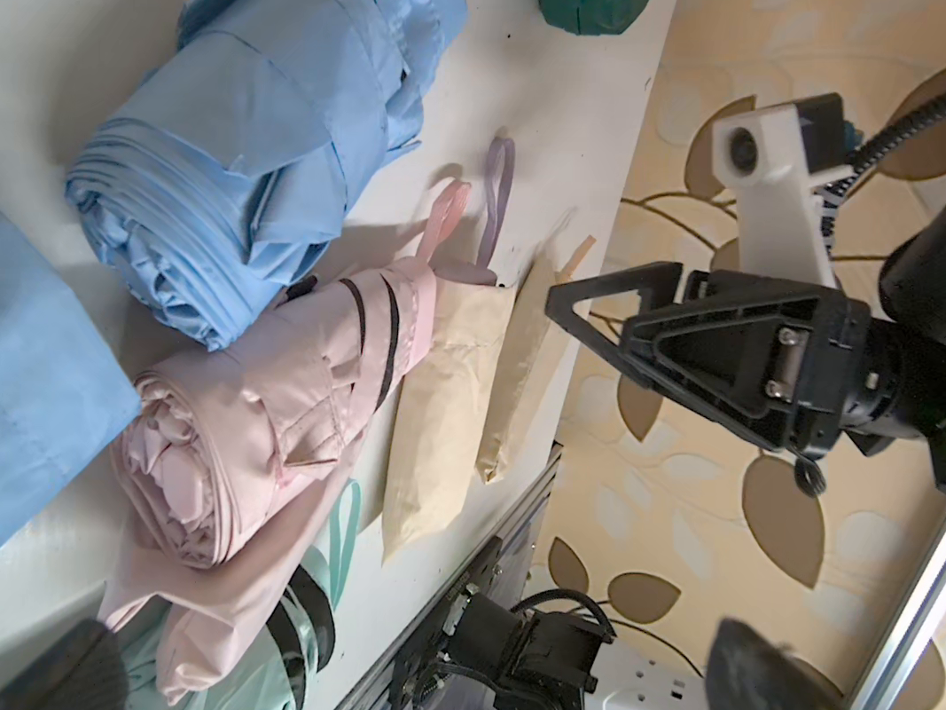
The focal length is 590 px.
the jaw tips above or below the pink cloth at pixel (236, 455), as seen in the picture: Below
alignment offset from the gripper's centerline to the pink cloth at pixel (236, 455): Left: 2 inches; down: 1 inch
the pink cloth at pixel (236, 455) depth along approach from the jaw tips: 3 inches
